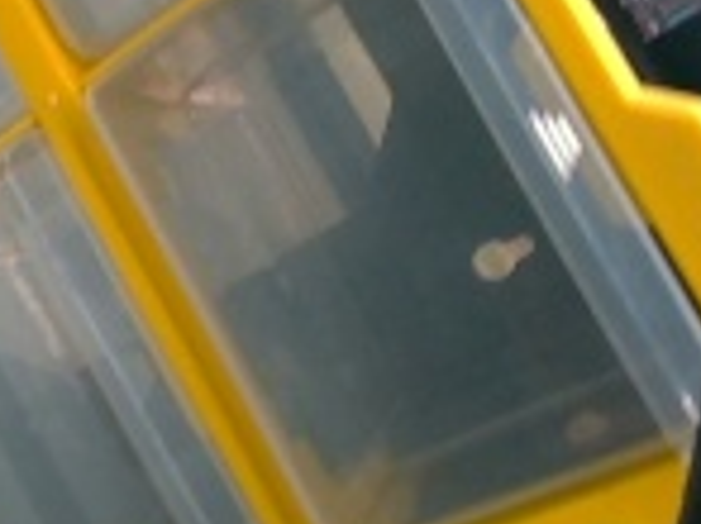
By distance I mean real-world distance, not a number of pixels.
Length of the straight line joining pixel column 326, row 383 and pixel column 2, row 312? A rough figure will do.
8 cm.
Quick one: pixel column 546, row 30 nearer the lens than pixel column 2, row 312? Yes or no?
Yes.
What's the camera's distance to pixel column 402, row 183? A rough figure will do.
21 cm.
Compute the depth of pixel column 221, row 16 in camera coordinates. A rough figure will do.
21 cm.
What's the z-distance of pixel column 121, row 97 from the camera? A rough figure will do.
22 cm.
